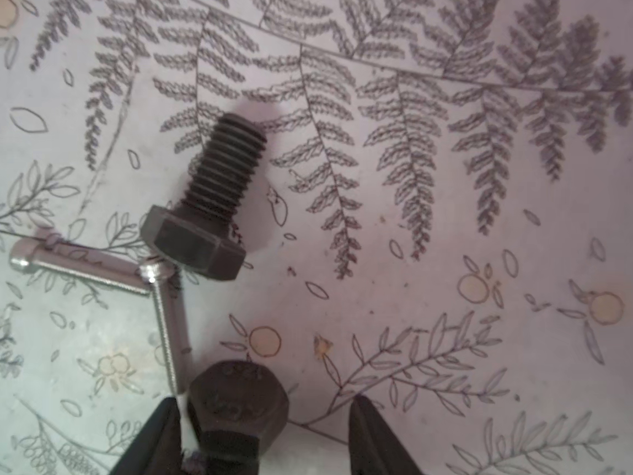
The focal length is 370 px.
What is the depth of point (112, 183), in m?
0.100
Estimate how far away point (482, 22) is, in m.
0.093
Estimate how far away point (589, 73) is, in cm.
9.3
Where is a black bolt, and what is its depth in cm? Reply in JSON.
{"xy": [188, 232], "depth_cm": 7.9}
